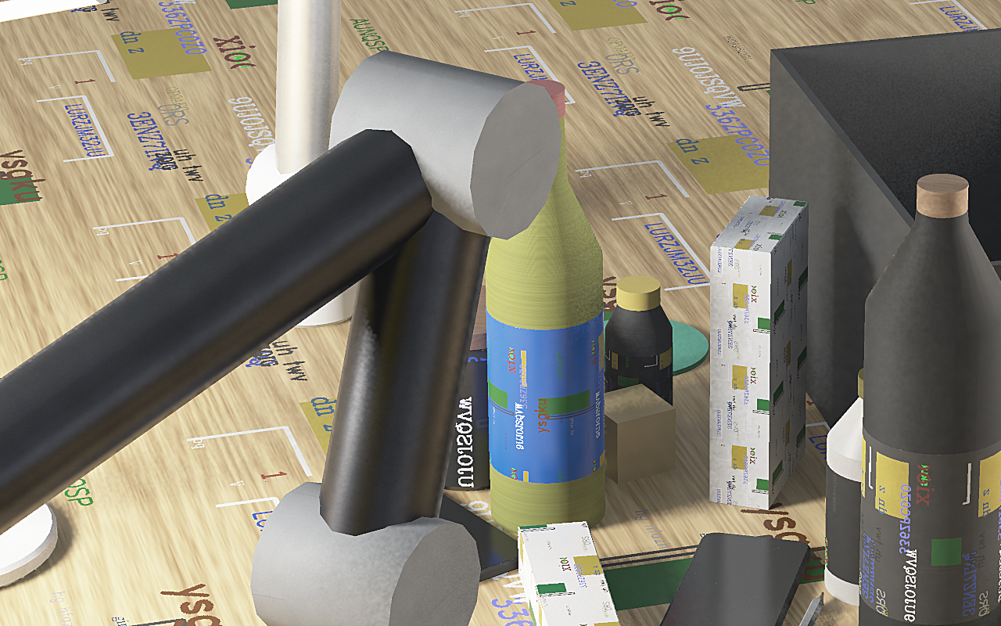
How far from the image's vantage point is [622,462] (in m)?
2.657

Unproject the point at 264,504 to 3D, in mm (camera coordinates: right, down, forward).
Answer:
(-158, 128, 2645)

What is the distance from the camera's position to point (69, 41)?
3.463 meters

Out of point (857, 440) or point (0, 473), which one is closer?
point (0, 473)

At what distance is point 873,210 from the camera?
2.570m

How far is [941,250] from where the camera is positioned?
7.603ft

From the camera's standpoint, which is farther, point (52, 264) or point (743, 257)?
point (52, 264)

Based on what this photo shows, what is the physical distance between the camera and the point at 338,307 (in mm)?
2899

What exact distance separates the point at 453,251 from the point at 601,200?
3.088ft

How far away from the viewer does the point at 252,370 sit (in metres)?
2.837

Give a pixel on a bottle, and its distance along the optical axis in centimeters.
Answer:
(639, 339), 268.8 centimeters

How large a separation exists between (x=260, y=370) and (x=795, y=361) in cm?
41.8

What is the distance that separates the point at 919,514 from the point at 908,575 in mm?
43

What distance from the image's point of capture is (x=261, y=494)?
2658 mm

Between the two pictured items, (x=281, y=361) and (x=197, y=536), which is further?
(x=281, y=361)

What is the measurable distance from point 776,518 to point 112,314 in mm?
645

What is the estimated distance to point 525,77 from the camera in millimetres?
3363

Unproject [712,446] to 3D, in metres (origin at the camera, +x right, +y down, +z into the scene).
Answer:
(0.141, 0.088, 2.617)
